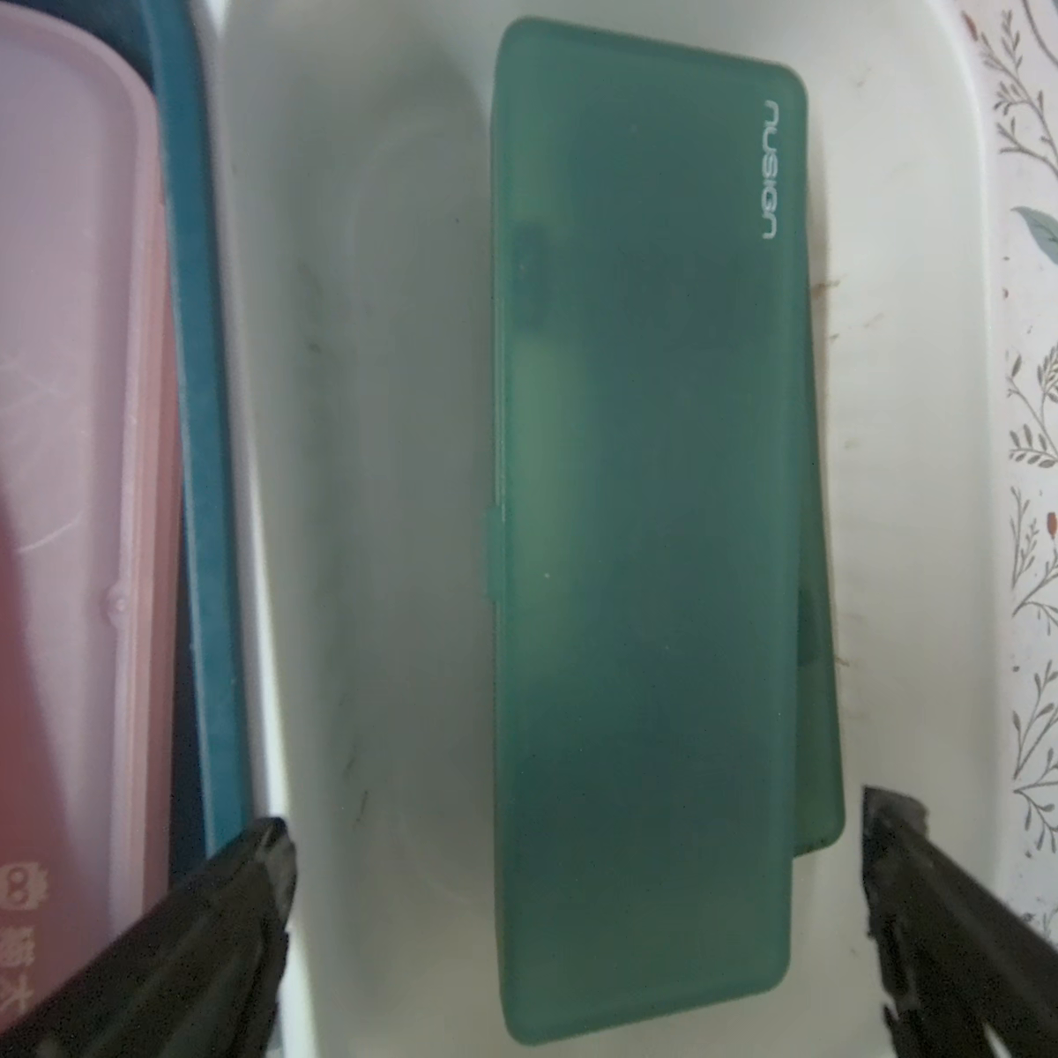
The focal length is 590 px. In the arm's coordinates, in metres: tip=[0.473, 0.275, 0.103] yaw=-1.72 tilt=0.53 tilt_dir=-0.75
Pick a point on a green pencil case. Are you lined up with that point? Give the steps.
Green pencil case: at (646, 512)
Spot straight below the gripper: (527, 754)
Gap right in the picture: about 0.027 m
Gap up in the picture: about 0.051 m
Picture right, in the arm's axes = (cos(yaw), sin(yaw)) = (cos(-1.72), sin(-1.72)) = (-0.149, -0.989)
Picture up, in the arm's axes = (-sin(yaw), cos(yaw)) = (0.989, -0.149)
Move = gap right * picture right + gap up * picture up = 0.027 * (-0.149, -0.989) + 0.051 * (0.989, -0.149) = (0.046, -0.034) m
Target = tip + move = (0.473, 0.275) + (0.046, -0.034) = (0.519, 0.241) m
Length of the move = sqrt(0.046^2 + (-0.034)^2) = 0.057 m
Lined up (within 0.02 m)? 0.057 >= 0.02, so no
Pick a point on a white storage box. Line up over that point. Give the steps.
White storage box: at (362, 457)
Spot straight below the gripper: (527, 754)
Gap right in the picture: about -0.036 m
Gap up in the picture: about 0.063 m
Picture right, in the arm's axes = (cos(yaw), sin(yaw)) = (cos(-1.72), sin(-1.72)) = (-0.149, -0.989)
Picture up, in the arm's axes = (-sin(yaw), cos(yaw)) = (0.989, -0.149)
Move = gap right * picture right + gap up * picture up = -0.036 * (-0.149, -0.989) + 0.063 * (0.989, -0.149) = (0.068, 0.026) m
Target = tip + move = (0.473, 0.275) + (0.068, 0.026) = (0.541, 0.301) m
Length of the move = sqrt(0.068^2 + 0.026^2) = 0.073 m
Lined up already (within 0.02 m)? 0.073 >= 0.02, so no
